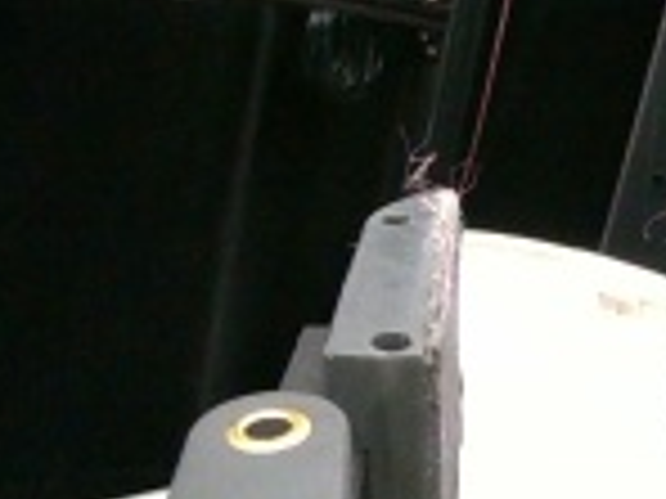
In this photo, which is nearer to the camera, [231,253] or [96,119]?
[96,119]

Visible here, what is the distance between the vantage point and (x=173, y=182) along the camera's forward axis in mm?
1285

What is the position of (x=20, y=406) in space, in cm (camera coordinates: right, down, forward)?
(-36.1, 18.6, 122.3)

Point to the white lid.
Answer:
(600, 469)

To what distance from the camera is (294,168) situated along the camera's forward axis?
4.677 feet

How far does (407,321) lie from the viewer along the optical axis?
0.083 metres

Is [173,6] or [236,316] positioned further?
[236,316]

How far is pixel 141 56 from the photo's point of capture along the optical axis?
3.908 ft

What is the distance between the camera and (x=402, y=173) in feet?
5.049

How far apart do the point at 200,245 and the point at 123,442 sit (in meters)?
0.282

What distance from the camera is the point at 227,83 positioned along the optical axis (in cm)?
129.6

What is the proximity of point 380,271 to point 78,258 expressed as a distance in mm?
1166

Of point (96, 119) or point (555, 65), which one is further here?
point (555, 65)

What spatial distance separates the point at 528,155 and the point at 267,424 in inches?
56.81

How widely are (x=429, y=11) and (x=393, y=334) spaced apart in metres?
1.360

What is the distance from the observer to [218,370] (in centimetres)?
145.2

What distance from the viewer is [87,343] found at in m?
1.269

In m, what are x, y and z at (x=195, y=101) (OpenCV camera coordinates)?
(-0.165, -0.186, 1.266)
